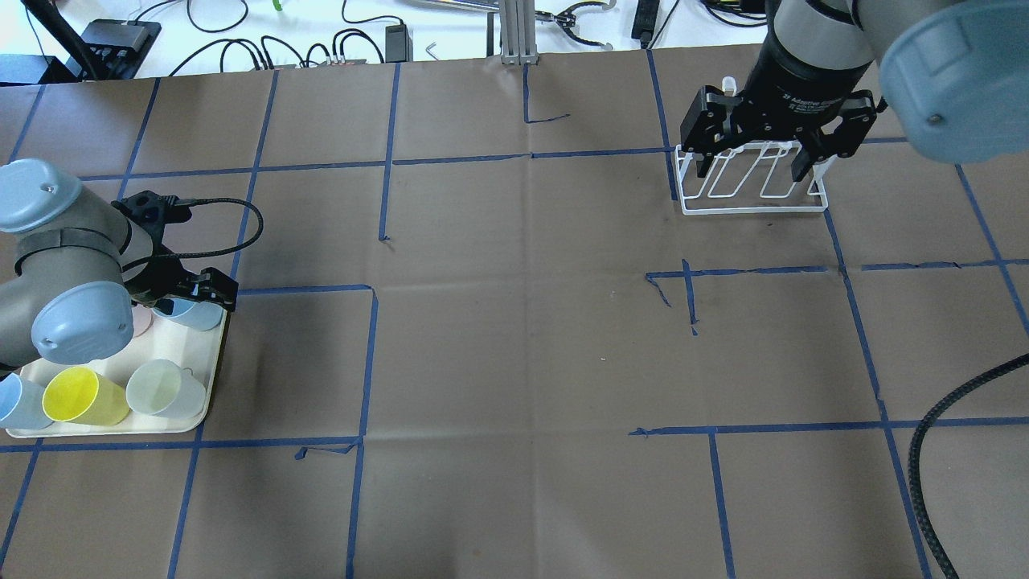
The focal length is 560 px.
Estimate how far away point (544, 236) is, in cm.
91.4
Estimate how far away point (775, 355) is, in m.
0.81
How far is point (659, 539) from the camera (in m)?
0.72
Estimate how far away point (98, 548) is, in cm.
75.7
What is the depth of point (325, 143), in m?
1.02
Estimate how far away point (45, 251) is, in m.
0.51
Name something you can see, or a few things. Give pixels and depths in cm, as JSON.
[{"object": "aluminium frame post", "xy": [518, 45], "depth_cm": 102.9}, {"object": "yellow plastic cup", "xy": [75, 393], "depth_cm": 80.1}, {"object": "black braided cable", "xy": [939, 412], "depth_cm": 33.6}, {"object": "white wire cup rack", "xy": [752, 178], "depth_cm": 93.5}]
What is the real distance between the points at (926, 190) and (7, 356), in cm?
121.2
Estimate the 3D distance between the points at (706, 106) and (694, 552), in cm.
55.2
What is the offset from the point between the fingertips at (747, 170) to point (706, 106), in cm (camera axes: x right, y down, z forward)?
-7.1, -3.4, -9.0
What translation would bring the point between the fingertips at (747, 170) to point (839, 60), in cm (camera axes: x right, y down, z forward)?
-1.3, -3.4, -18.3
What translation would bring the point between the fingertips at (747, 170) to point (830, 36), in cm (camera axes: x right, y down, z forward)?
-2.7, -4.4, -19.8
